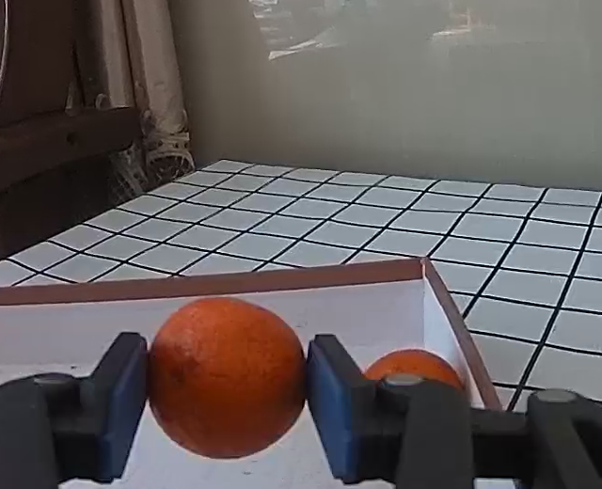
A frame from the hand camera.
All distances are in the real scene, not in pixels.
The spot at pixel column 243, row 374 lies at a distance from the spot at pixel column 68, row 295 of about 9 inches.
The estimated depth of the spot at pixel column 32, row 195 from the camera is 24 inches.
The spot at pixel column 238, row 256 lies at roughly 18 inches from the camera.
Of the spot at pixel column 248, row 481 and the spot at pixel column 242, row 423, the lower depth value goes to the spot at pixel column 242, row 423.
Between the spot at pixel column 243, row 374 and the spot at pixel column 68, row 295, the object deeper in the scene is the spot at pixel column 68, row 295.
